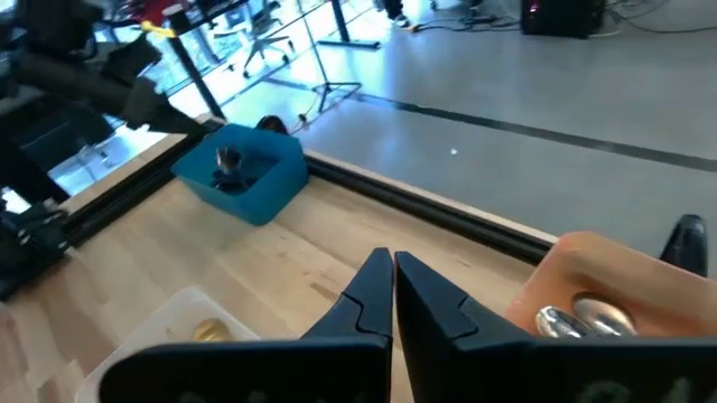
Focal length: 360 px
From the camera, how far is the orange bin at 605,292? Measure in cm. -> Around 30.0 cm
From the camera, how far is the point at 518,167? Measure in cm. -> Around 169.1 cm
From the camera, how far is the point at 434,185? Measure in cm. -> Around 175.2 cm
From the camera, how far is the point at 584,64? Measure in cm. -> Around 215.6 cm
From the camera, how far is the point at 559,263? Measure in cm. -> Around 29.0 cm
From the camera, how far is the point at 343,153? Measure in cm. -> Around 213.0 cm
